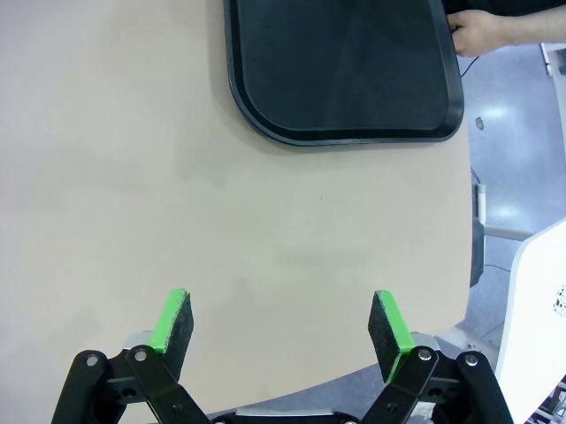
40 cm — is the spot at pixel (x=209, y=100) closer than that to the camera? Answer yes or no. Yes.
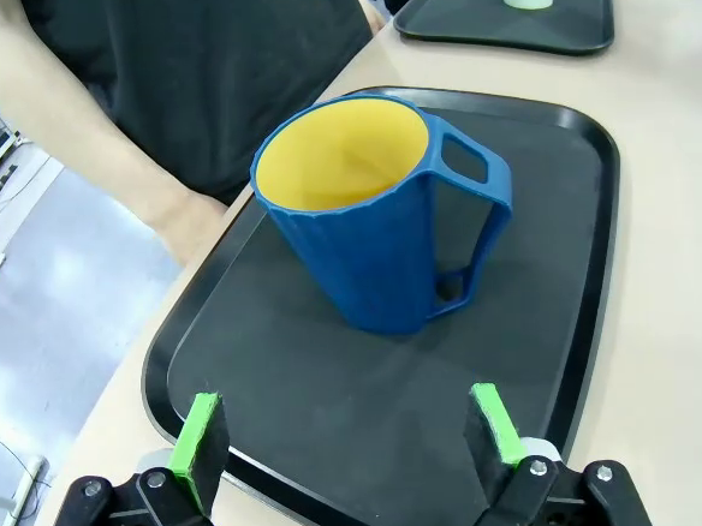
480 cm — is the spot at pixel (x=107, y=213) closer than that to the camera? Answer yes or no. Yes.
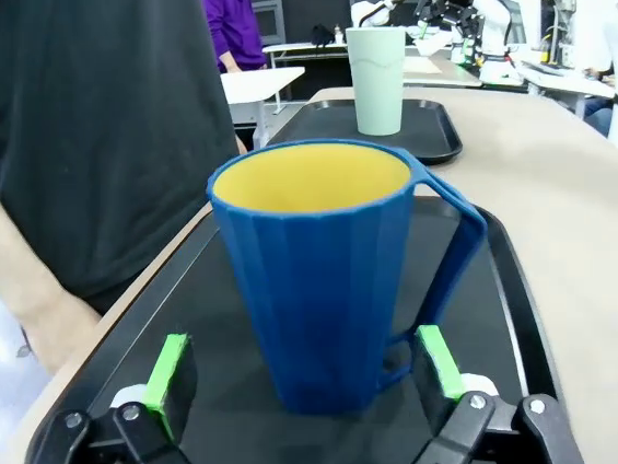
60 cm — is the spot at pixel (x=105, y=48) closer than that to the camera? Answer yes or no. Yes.
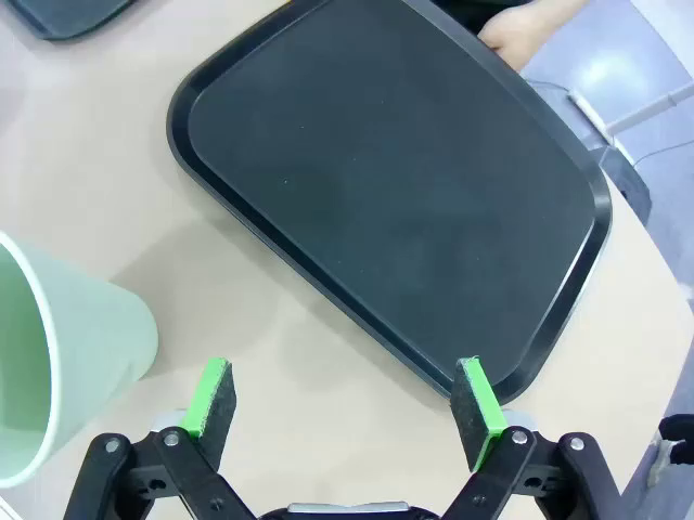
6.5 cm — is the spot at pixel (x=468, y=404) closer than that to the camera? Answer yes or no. No.
